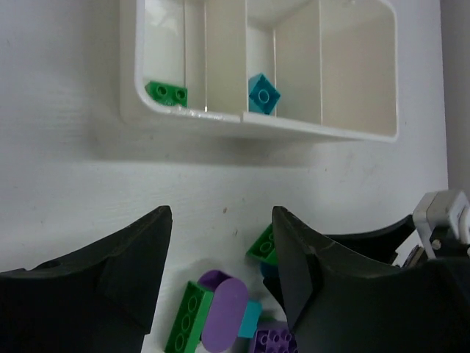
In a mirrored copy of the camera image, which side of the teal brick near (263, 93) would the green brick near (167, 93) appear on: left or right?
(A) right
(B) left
A
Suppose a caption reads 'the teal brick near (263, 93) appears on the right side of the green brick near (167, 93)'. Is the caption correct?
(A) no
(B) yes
B
